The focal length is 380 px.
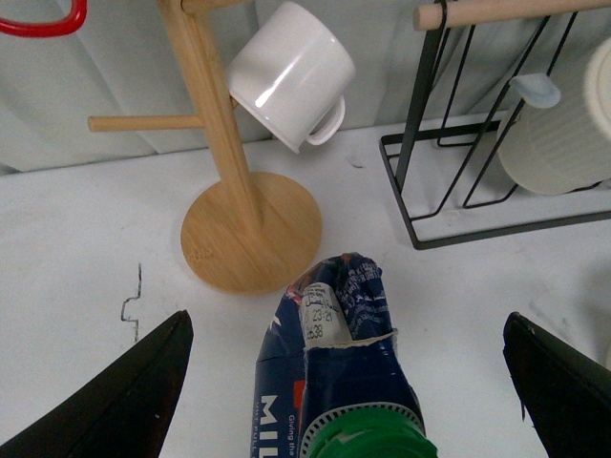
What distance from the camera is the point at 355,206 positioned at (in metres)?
0.359

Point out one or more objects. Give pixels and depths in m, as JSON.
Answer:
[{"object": "green cap", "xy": [368, 440], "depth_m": 0.074}, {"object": "wooden mug tree", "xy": [249, 233], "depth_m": 0.325}]

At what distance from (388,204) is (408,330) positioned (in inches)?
4.76

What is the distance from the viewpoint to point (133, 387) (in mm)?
71

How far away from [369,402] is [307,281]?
4.6 centimetres

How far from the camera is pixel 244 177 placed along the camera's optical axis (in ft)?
0.882

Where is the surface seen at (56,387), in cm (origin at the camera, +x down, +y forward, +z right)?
(11.6, 28.5, -18.8)

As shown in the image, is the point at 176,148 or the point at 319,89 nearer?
the point at 319,89

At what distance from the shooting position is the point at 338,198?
1.196 feet

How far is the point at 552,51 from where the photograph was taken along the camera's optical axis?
1.025 feet

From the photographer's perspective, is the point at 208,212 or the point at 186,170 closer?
the point at 208,212

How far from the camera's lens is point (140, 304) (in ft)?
1.043

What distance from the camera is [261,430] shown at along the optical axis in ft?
0.515

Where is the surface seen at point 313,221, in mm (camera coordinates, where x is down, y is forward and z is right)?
(-11, 337, 7)

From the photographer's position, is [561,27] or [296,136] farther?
[561,27]

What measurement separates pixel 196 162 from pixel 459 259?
0.275 m

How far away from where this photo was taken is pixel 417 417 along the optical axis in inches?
3.16

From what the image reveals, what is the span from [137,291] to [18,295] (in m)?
0.107
